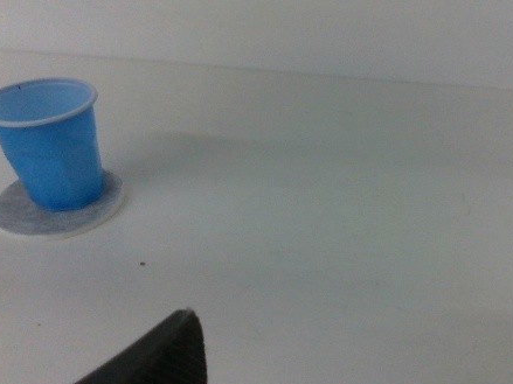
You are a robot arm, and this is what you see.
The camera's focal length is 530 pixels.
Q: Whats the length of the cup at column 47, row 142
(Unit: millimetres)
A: ~90 millimetres
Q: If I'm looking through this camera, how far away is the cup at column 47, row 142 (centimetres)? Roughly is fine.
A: ~34 centimetres
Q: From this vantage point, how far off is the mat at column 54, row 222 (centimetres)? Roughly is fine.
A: ~37 centimetres
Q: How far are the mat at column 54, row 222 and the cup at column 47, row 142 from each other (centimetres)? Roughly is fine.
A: ~6 centimetres
